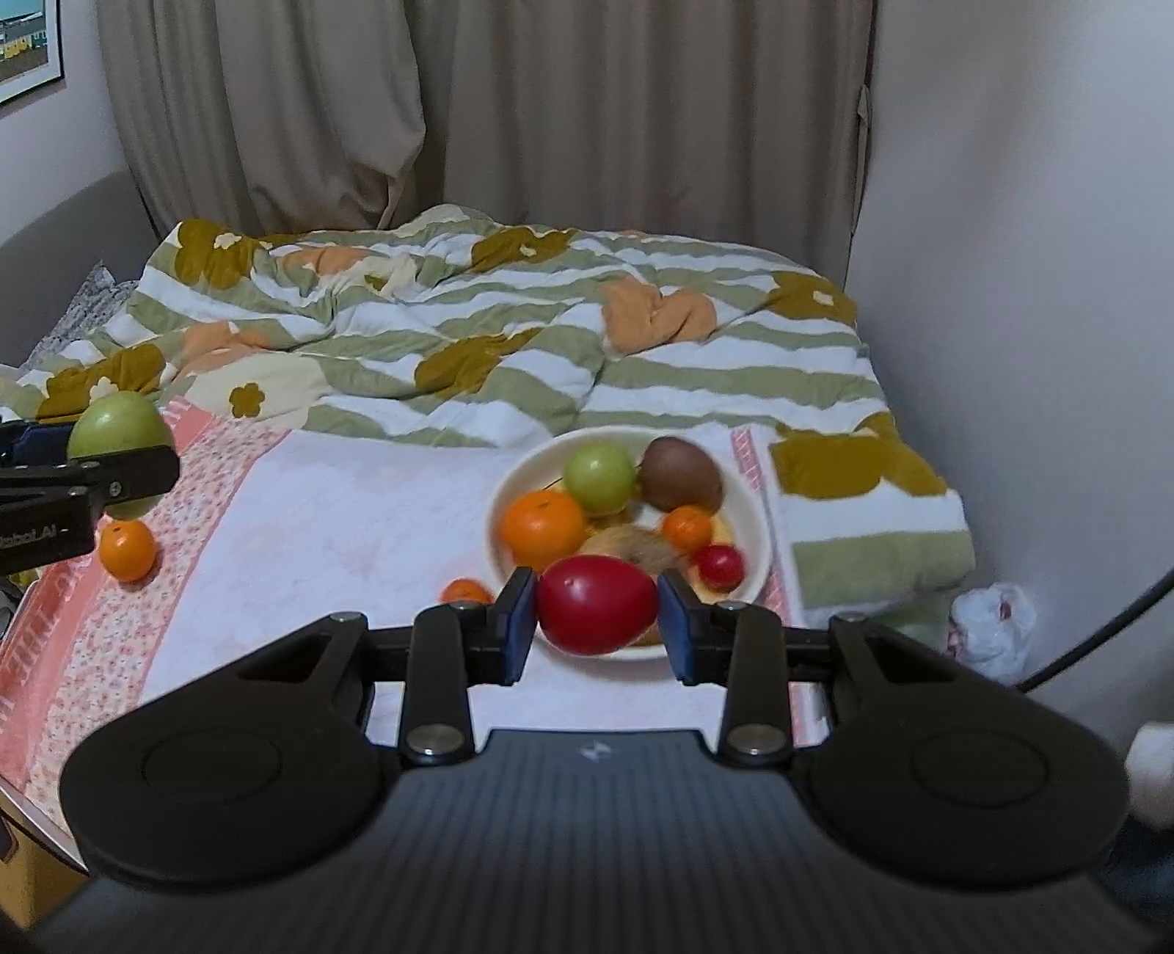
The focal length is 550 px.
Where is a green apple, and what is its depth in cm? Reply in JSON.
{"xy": [599, 474], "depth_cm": 38.7}
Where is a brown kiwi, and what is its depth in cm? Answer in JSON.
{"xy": [680, 471], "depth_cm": 39.8}
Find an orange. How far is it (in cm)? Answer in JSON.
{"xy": [128, 550], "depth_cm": 32.8}
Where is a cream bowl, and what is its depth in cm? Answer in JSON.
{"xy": [755, 514], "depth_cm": 38.2}
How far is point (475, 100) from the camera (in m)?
1.149
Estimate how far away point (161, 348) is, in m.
0.852
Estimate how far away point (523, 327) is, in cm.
94.2
